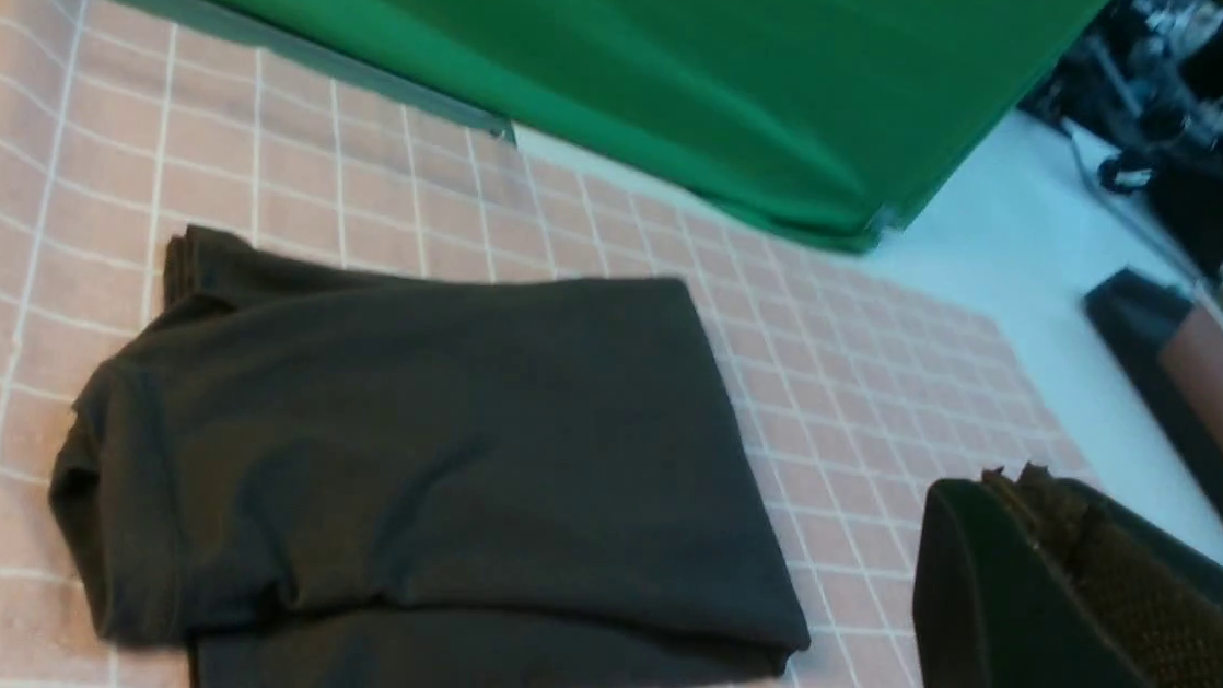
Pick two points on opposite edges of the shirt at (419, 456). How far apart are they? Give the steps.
True span: about 34.5 cm
Endpoints: (57, 456), (746, 456)
Apparent span = 746 - 57 = 689 px
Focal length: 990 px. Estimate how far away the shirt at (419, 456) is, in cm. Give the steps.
Distance from the camera = focal length * true span / apparent span = 990 * 34.5 / 689 = 49.6 cm
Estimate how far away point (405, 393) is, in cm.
47.4
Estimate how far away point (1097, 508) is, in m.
0.105
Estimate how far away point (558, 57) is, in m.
0.696
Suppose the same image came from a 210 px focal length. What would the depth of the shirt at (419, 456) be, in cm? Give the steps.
Distance from the camera = focal length * true span / apparent span = 210 * 34.5 / 689 = 10.5 cm
